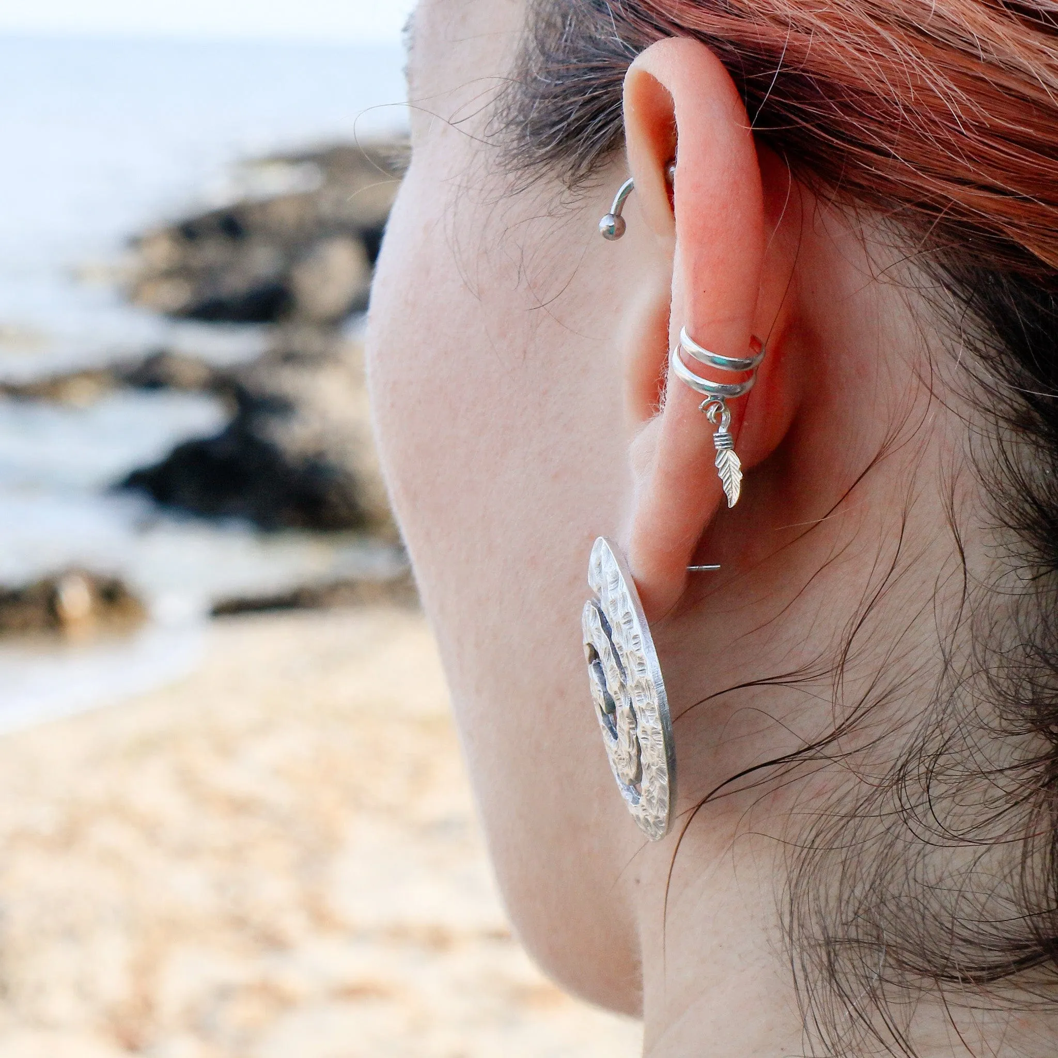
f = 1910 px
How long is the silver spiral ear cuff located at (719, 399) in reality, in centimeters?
Around 2.0 centimeters.

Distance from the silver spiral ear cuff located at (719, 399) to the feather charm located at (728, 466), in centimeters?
Around 0.8 centimeters.

